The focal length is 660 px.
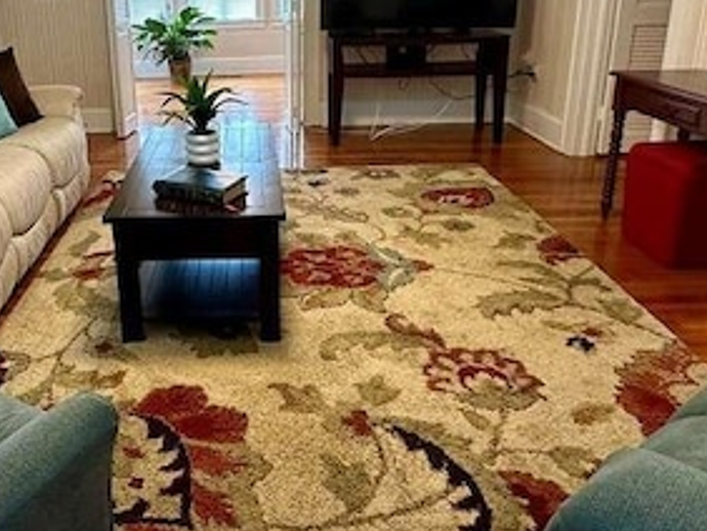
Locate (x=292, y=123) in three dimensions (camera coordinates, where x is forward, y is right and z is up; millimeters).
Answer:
(4999, -497, 1108)

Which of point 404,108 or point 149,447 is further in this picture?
point 404,108

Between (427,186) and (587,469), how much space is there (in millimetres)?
2138

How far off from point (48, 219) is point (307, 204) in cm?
132

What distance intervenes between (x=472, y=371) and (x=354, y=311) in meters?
0.47

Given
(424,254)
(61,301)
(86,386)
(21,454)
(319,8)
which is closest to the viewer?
(21,454)

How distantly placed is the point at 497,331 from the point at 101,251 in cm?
165

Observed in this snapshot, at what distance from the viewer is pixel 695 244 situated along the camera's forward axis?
9.80 feet

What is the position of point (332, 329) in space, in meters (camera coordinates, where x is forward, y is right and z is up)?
(2.38, -0.10, -0.20)

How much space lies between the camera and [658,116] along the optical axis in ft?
9.99

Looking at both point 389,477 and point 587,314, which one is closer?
point 389,477

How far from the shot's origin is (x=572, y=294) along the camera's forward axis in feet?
8.96

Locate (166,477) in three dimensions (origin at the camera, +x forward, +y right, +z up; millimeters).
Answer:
(1691, -483, -521)

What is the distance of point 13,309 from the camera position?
2.34m

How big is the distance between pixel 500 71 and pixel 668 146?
1.74 m

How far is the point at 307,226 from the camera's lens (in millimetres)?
3181

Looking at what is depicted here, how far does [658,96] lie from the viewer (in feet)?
9.75

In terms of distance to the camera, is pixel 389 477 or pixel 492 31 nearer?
pixel 389 477

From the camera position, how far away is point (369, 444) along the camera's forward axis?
6.16ft

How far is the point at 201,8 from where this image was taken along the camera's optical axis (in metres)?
7.22

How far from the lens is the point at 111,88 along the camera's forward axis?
4.68 metres

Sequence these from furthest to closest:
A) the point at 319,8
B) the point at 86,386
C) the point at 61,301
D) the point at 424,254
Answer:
the point at 319,8 → the point at 424,254 → the point at 61,301 → the point at 86,386

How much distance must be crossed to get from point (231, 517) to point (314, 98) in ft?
12.6
